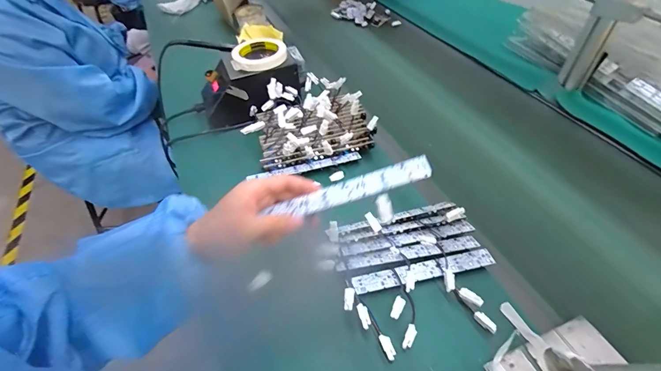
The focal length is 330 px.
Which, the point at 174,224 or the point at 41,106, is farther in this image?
the point at 41,106

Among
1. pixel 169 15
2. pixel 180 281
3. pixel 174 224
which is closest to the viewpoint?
pixel 174 224

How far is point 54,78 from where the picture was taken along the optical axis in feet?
2.567

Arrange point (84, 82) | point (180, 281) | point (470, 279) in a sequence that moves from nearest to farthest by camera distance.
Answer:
point (180, 281) → point (470, 279) → point (84, 82)

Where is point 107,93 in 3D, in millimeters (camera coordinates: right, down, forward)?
(-562, -233, 840)

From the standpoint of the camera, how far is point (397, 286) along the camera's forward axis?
16.27 inches

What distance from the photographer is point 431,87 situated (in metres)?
0.881

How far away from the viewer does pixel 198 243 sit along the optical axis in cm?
35.1

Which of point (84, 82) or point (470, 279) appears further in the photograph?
point (84, 82)

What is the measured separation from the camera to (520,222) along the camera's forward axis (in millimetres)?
648

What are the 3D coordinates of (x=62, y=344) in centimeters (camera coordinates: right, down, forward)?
(-26.9, 16.0, 33.5)

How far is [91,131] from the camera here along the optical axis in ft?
2.987

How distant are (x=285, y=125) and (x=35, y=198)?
188.1 centimetres

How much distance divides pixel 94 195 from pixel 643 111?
140.8cm

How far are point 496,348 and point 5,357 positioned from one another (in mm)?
452

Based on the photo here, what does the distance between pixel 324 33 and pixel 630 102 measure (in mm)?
785

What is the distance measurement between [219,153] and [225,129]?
0.064m

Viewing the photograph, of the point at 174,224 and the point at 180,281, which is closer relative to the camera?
the point at 174,224

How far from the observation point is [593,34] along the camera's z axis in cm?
63.1

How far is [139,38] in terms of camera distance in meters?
1.175

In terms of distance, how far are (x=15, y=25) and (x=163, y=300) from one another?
816 millimetres

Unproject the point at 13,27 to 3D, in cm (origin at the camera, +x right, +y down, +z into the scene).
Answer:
(-71.1, -35.6, 74.8)

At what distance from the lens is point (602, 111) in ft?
2.209
